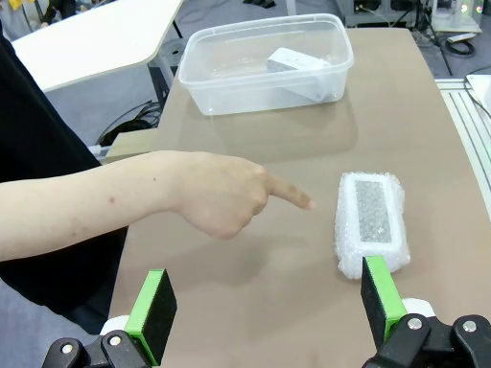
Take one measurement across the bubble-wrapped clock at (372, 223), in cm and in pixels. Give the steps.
Physical span ≈ 9.5 cm
Opposite edges: (334, 227), (404, 221)
Span in the image = √((404 − 334)² + (227 − 221)²) = 70 px
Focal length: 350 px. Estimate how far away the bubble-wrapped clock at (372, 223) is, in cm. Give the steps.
Distance = focal length × physical span ÷ span in the image = 350 × 9.5 ÷ 70 = 47.5 cm
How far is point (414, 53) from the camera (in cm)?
75.1
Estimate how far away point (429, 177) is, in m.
0.54
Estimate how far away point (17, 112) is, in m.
0.43
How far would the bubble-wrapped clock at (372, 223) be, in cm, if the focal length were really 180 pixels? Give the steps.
Distance = focal length × physical span ÷ span in the image = 180 × 9.5 ÷ 70 = 24.4 cm
